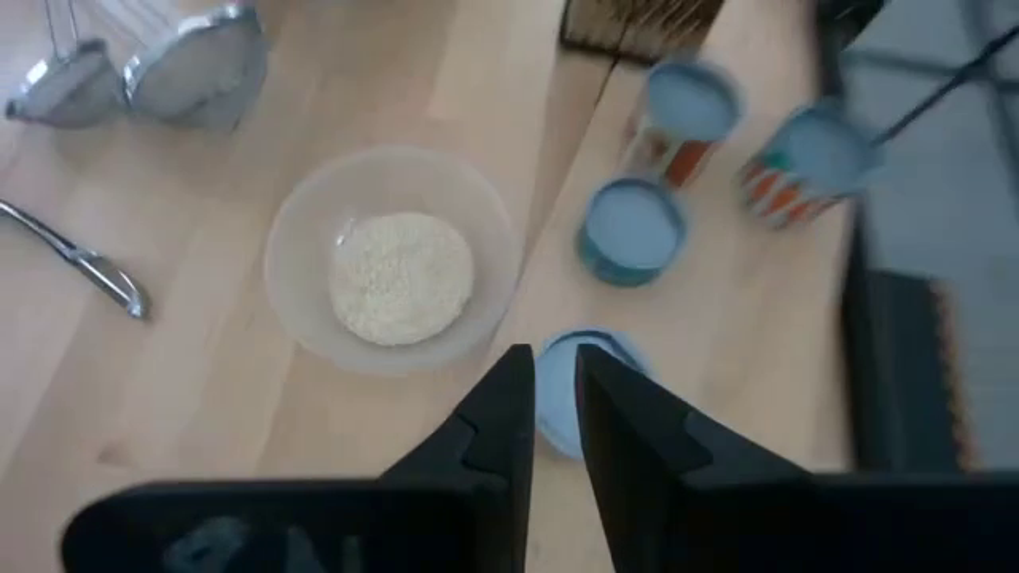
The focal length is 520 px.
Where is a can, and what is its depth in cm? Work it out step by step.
Pixel: (685, 118)
Endpoints: (658, 178), (707, 64)
Span in the image = sqrt((707 - 658)^2 + (178 - 64)^2) = 124 px
Real span ≈ 7.5 cm
Distance = focal length * real span / span in the image = 520 * 7.5 / 124 = 31.5 cm
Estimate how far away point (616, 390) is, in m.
0.082
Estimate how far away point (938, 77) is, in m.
1.538
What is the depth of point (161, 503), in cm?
3.3
